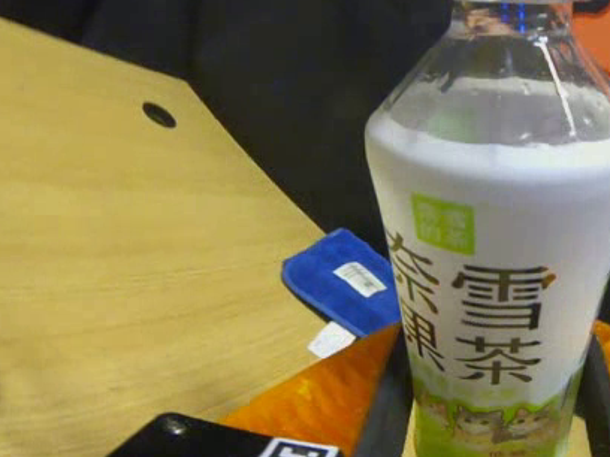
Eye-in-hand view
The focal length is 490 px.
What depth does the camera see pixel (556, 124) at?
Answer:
2.6 inches or so.
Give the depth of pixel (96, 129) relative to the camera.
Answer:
Looks like 15.1 inches.
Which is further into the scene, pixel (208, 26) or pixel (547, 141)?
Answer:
Looks like pixel (208, 26).
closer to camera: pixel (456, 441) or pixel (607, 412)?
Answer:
Pixel (607, 412) is closer.
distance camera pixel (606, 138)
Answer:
I'd say 2.5 inches.
